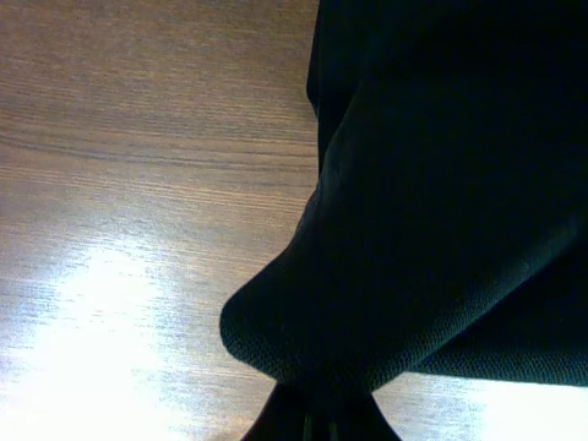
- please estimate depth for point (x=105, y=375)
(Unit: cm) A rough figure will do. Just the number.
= 36
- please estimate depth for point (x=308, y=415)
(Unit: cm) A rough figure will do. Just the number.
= 6
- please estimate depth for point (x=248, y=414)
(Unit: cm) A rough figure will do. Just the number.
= 36
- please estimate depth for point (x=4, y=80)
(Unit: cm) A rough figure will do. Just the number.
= 28
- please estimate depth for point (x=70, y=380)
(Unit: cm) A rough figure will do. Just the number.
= 37
